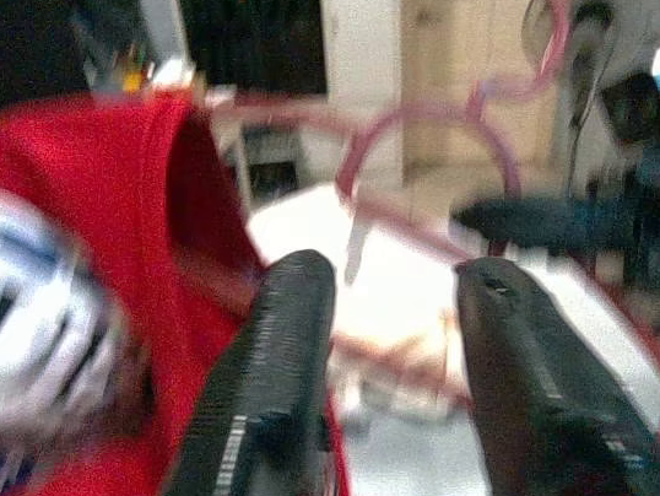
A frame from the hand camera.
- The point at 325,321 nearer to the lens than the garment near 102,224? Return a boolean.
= True
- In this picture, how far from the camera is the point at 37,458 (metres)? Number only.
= 0.209
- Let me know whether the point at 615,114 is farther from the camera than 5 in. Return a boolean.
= True
